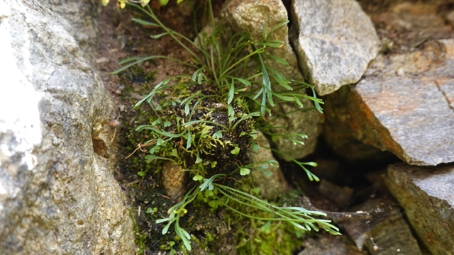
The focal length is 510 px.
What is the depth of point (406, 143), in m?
0.33
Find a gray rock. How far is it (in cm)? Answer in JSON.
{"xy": [410, 106], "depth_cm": 34.3}
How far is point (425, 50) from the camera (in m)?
0.36
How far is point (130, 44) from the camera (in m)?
0.35
